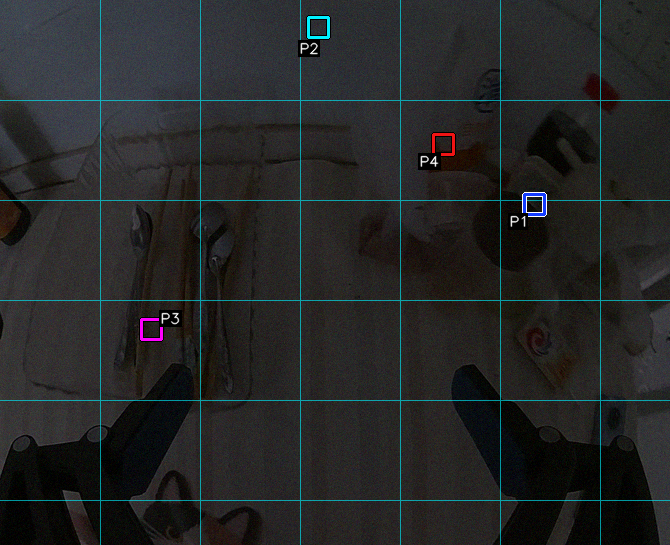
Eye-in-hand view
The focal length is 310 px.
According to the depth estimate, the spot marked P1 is 197 mm from the camera.
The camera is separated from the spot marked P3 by 245 mm.
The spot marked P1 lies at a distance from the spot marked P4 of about 83 mm.
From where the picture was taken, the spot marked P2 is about 195 mm away.
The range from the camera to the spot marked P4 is 214 mm.
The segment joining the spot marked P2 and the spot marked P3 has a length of 297 mm.
